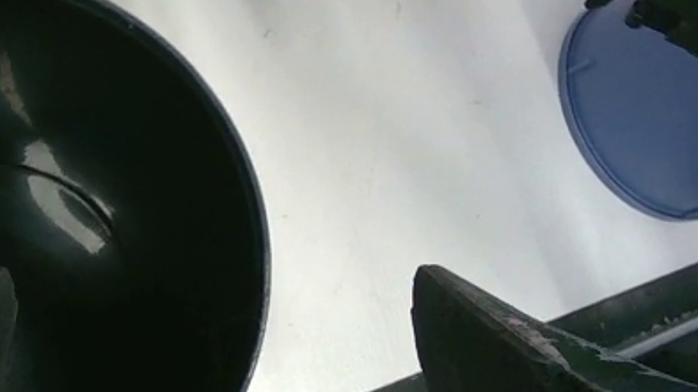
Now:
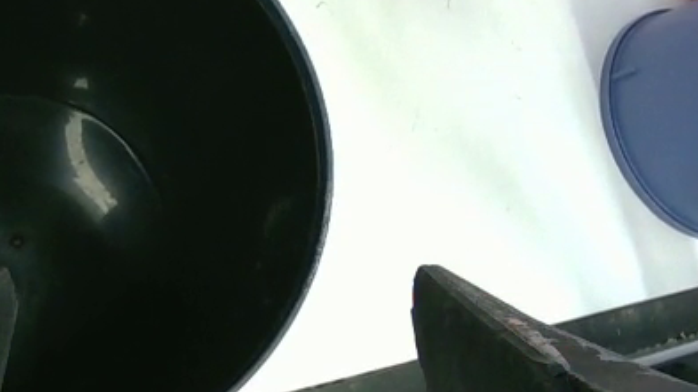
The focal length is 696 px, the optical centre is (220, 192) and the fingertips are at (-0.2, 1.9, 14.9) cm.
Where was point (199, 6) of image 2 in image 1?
[122, 75]
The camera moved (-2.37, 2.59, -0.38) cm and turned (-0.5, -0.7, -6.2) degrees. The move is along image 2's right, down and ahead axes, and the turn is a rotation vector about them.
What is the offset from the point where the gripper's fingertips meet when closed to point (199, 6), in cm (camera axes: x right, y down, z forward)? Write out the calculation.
Match in image 1: (122, 75)
Lens distortion: small
Without the rotation = (122, 75) rotated by (0.5, 0.7, 6.2) degrees = (144, 59)
Disparity in x = 144 - 199 = -55 px
Pixels from centre = 144 - 220 = -76 px
Depth = (focal length * move right - pixels from centre * move ahead) / disparity = (696 * (-2.37) - (-76) * (-0.38)) / (-55) = (-1649.52 - 28.88) / (-55) = -1678.4 / (-55) = 30.5 cm
Right of the camera = (x - centre x) * depth / focal length = (199 - 220) * 30.5 / 696 = -0.9 cm
Down from the camera = (y - centre y) * depth / focal length = (6 - 192) * 30.5 / 696 = -8.2 cm
Offset = (right, down, depth) - fingertips = (-0.9, -8.2, 30.5) - (-0.2, 1.9, 14.9) = (-0.7, -10.1, 15.6) cm
Between the fingers? no
